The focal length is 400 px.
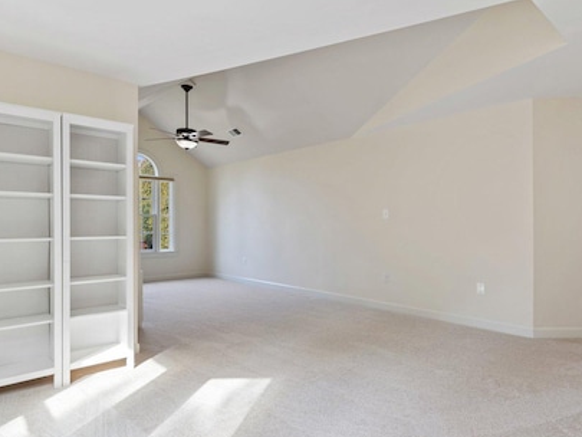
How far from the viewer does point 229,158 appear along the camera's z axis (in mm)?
8571

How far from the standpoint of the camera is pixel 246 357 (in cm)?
360

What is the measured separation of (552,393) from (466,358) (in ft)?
2.73

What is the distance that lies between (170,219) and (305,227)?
3621 millimetres

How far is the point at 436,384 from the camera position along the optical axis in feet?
9.21

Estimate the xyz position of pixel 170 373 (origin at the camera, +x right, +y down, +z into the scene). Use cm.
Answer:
(-94, 123, 328)

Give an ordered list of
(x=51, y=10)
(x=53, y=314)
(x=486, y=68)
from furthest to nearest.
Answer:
(x=486, y=68)
(x=53, y=314)
(x=51, y=10)

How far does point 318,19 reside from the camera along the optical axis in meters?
2.60

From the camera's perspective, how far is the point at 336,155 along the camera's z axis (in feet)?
20.7

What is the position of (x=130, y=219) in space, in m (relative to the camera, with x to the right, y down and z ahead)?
(-1.27, 0.01, 3.43)

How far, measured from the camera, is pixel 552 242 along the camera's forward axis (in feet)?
12.7

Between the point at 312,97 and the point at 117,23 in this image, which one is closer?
the point at 117,23

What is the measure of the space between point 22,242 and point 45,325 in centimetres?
67

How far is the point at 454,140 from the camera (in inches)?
182

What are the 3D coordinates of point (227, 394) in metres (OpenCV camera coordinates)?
(-0.42, 1.22, 2.81)

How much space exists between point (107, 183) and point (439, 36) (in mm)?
3431

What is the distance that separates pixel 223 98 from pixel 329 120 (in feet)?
6.07

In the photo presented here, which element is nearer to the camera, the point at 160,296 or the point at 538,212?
the point at 538,212

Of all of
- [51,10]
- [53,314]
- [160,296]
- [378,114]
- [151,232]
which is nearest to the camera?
[51,10]

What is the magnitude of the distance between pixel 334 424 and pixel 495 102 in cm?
367

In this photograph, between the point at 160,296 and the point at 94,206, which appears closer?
the point at 94,206

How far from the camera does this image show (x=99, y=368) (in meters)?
3.42

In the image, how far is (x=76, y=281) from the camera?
3.24m
